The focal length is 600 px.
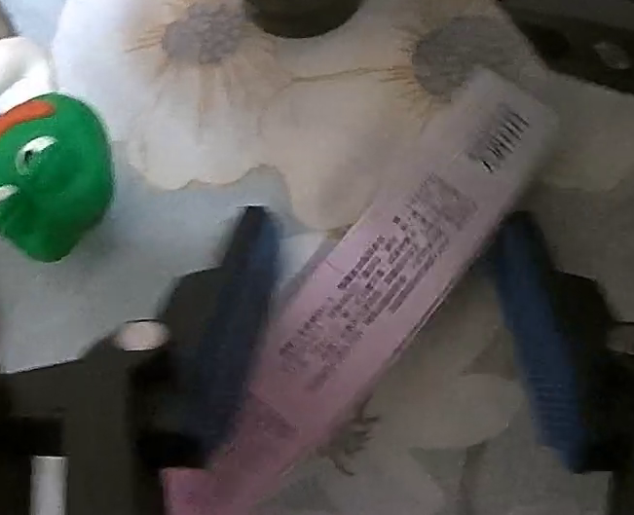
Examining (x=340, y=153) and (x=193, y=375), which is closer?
(x=193, y=375)

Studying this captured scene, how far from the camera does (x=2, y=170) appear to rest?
0.363 ft

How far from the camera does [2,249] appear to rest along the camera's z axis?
141 mm

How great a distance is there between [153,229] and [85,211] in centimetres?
2.0

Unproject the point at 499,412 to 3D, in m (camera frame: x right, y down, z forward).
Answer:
(0.038, 0.035, 0.123)

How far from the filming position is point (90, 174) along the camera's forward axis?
0.120 m

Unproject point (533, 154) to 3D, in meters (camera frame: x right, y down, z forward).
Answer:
(0.048, -0.022, 0.126)

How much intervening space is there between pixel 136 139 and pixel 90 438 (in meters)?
0.092

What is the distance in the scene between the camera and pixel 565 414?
7.9 cm

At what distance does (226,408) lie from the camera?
3.63 inches

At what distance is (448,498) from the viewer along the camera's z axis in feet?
0.394

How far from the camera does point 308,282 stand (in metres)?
0.125

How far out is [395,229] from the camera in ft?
0.412

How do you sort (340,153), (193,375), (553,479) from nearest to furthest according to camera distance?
(193,375), (553,479), (340,153)

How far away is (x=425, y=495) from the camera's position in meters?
0.121

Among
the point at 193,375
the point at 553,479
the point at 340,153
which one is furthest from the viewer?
the point at 340,153

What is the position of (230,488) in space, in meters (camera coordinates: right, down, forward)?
(-0.018, 0.048, 0.115)

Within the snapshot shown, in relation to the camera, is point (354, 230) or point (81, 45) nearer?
point (354, 230)

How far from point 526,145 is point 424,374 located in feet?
0.183

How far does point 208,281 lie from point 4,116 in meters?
0.057

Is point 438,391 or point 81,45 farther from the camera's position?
point 81,45

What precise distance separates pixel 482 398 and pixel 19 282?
0.367ft

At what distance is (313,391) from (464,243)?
44 mm
